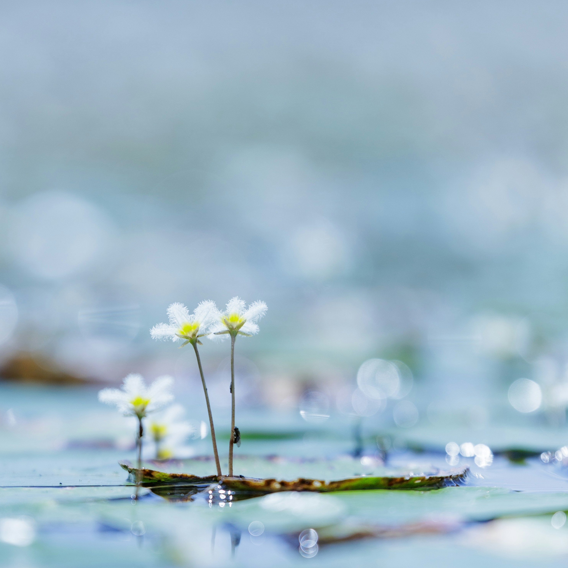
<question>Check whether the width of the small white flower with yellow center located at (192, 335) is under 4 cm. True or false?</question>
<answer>True.</answer>
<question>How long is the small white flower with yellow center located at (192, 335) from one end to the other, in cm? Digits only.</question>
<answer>5.4</answer>
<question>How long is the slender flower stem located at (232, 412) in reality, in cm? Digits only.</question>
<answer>4.3</answer>
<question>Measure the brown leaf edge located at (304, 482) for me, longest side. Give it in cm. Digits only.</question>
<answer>9.9</answer>
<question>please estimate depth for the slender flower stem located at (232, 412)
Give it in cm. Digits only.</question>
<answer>33.6</answer>
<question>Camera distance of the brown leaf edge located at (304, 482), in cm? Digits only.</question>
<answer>33.5</answer>
